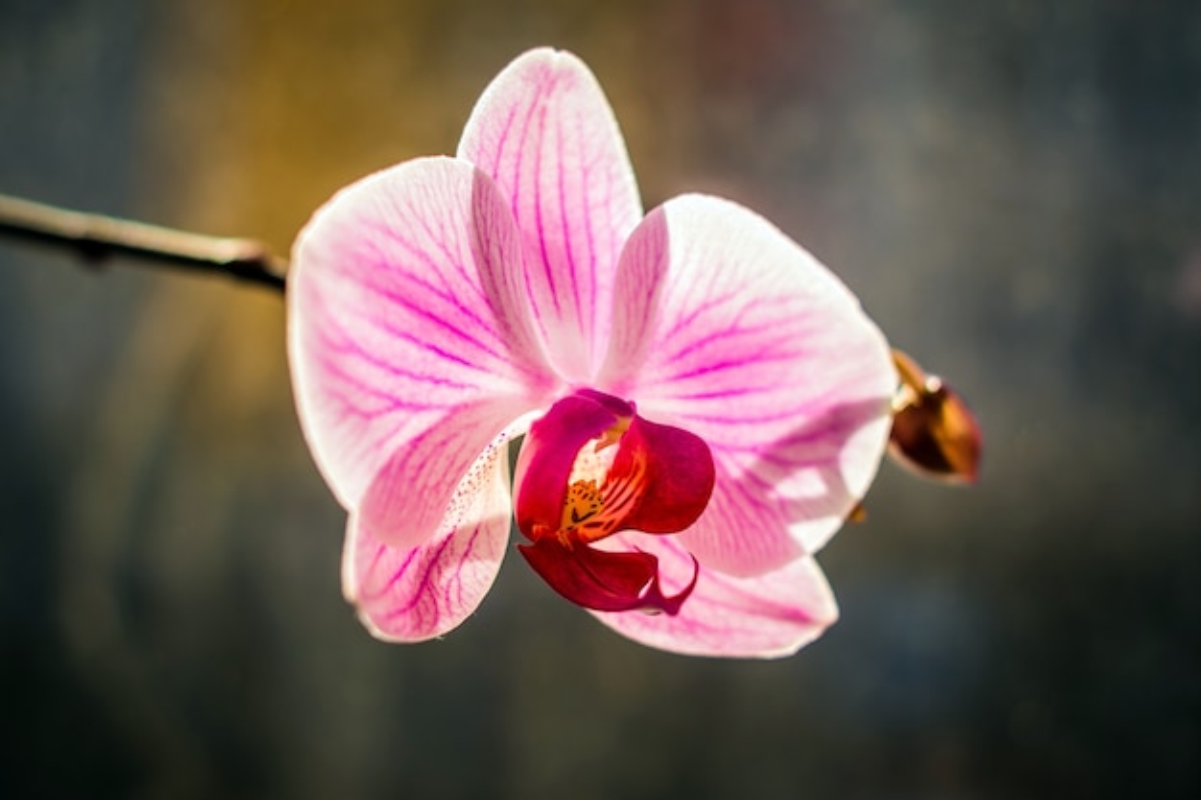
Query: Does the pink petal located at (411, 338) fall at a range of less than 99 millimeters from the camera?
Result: no
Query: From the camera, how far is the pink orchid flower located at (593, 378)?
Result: Somewhere near 24.8 centimeters.
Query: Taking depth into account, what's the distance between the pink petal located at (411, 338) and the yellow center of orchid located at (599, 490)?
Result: 3.3 centimeters
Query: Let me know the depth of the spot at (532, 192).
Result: The spot at (532, 192) sits about 24.0 centimeters away.
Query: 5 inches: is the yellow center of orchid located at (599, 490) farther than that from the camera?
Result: yes
